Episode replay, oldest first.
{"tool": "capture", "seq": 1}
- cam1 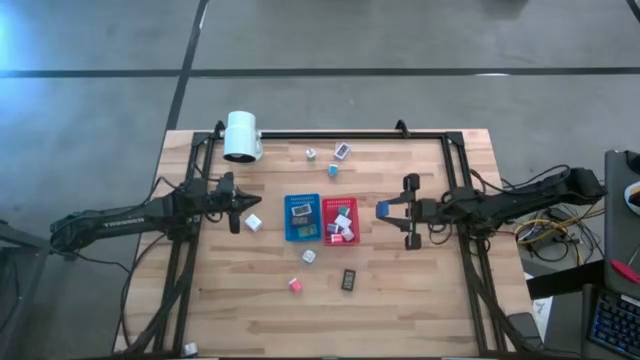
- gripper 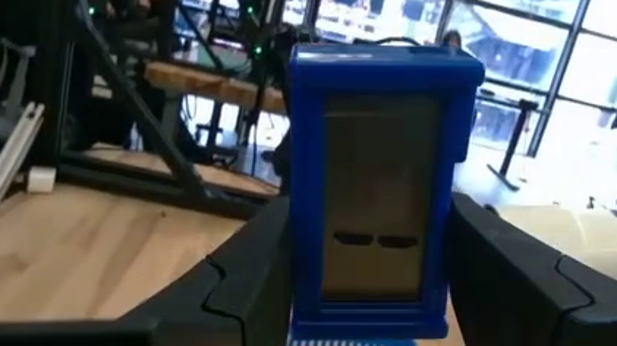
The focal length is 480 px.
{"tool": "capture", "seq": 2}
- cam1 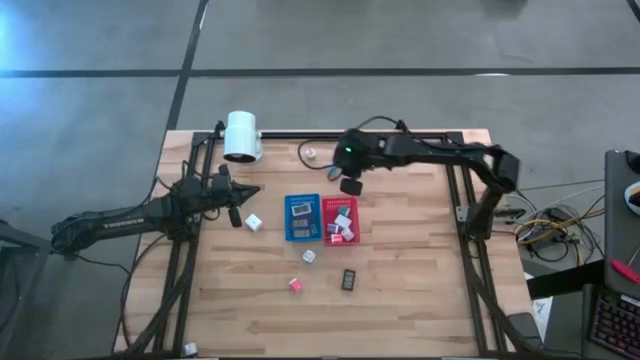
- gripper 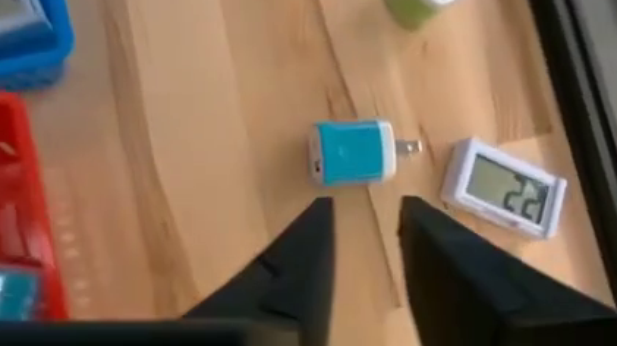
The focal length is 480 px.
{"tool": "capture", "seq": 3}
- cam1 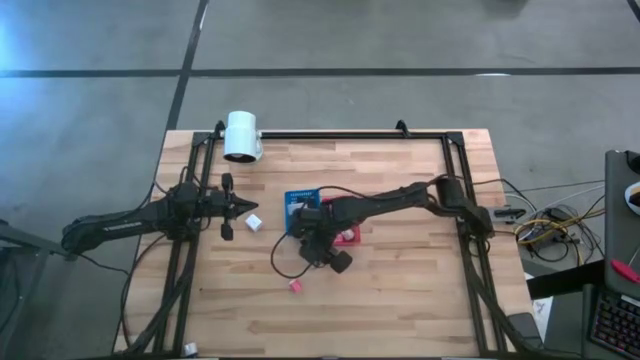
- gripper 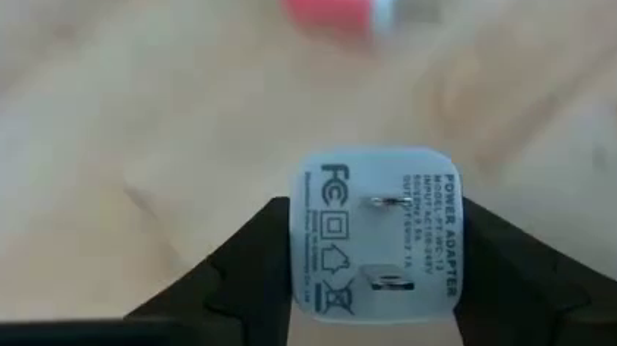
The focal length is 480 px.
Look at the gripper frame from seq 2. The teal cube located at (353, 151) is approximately 0.03 meters in width.
